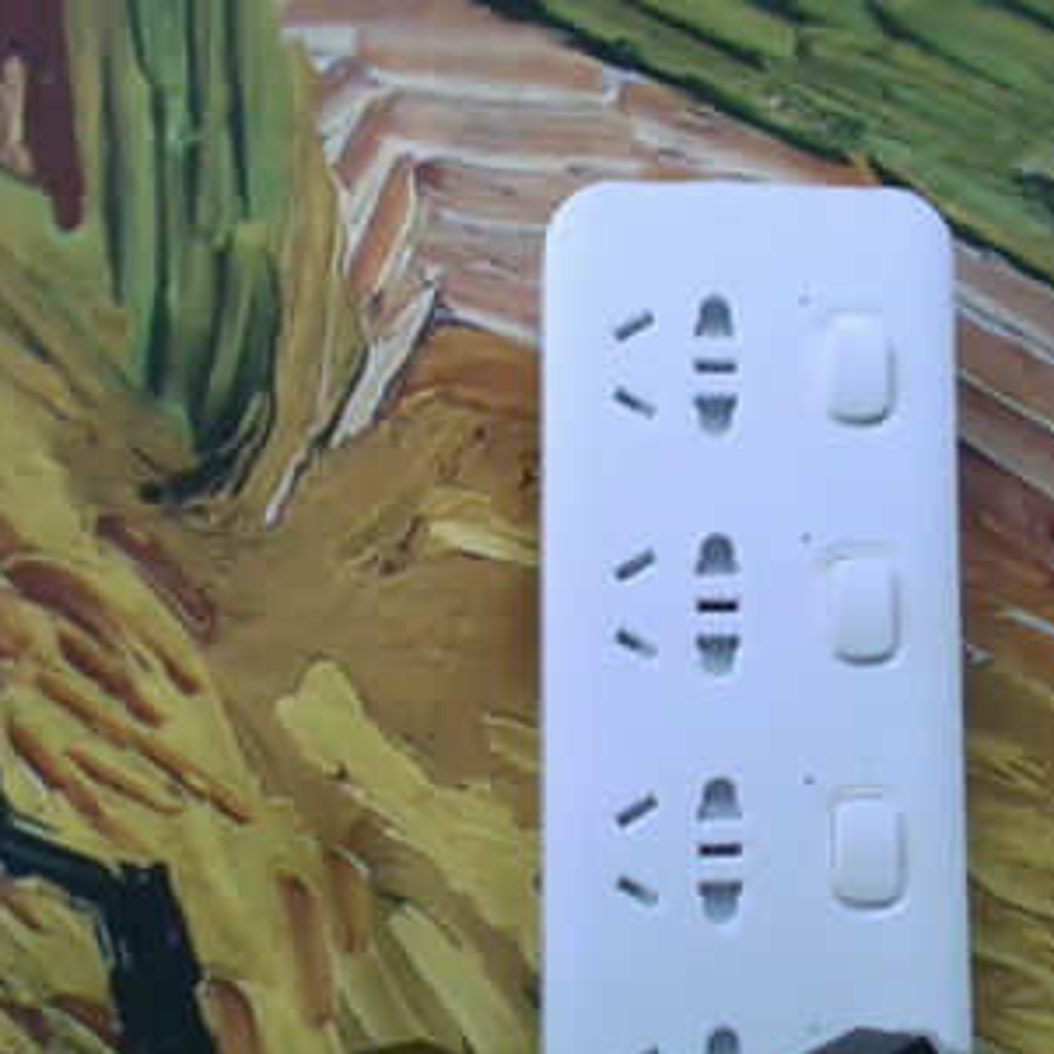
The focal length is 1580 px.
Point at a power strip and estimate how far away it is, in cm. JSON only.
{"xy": [754, 880], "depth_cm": 23.4}
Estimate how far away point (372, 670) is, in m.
0.294
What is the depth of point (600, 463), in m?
0.250
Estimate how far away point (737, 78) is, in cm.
31.0
